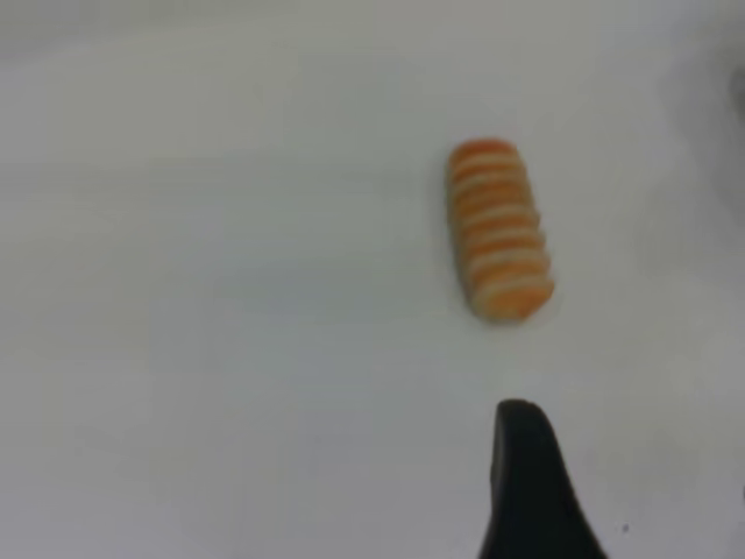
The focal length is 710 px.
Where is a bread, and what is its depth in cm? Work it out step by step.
Location: (499, 228)
Opposite edges: (473, 140), (517, 321)
Size in pixels = √((517 − 473)² + (321 − 140)²) = 186 px
Physical size ≈ 14.8 cm
Depth = focal length × physical size ÷ size in pixels = 710 × 14.8 ÷ 186 = 56.5 cm
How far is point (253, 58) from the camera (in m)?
0.623
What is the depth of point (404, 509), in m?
0.470
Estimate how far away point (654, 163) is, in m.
0.596
